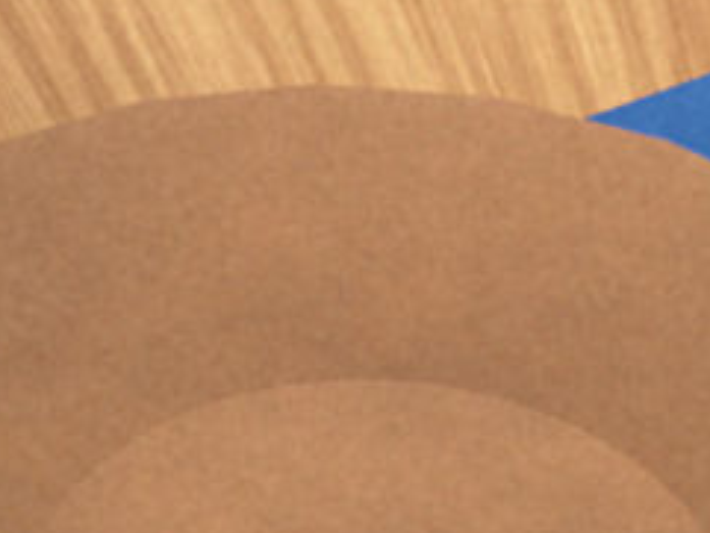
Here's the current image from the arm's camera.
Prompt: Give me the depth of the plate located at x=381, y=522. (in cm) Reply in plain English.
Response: Around 13.8 centimetres.

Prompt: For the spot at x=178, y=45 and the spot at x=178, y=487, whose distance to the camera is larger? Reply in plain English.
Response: It would be the spot at x=178, y=487.

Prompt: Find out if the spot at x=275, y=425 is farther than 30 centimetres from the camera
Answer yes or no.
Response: No

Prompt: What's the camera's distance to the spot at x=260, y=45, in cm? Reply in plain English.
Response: Maybe 11.7 centimetres.

